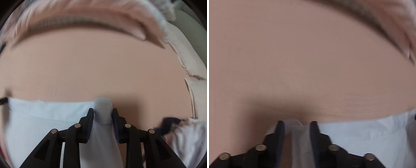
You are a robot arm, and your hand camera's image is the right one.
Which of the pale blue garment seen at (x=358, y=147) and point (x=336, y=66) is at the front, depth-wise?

The pale blue garment seen at (x=358, y=147)

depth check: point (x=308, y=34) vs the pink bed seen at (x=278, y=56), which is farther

Point (x=308, y=34)

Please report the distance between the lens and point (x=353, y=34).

25.0 cm

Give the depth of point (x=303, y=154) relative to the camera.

11.8 cm

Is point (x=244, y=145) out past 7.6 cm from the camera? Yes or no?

Yes

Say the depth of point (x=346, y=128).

15.1 cm

